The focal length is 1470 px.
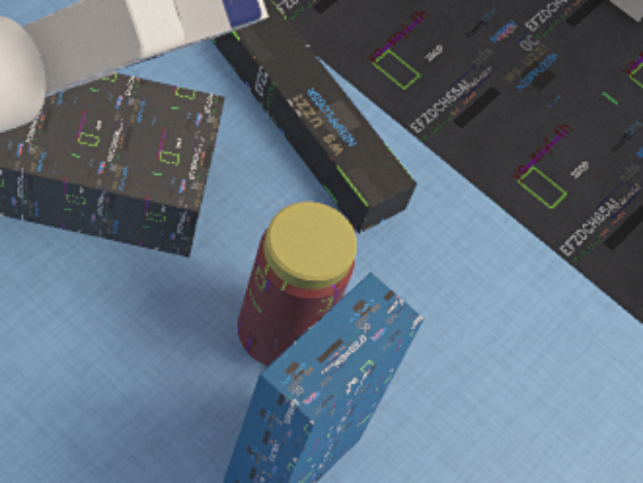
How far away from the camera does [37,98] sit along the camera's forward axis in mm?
558

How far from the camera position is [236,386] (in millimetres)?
988

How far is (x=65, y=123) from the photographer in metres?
0.993

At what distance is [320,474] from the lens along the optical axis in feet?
3.113

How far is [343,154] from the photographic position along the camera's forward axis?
105.3cm

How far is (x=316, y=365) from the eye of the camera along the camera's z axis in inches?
31.68

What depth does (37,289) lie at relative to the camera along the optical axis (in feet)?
3.273

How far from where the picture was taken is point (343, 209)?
3.501 ft

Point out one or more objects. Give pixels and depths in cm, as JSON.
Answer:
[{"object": "box", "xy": [318, 119], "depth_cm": 106.4}, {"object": "jar", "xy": [295, 277], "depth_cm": 89.2}]
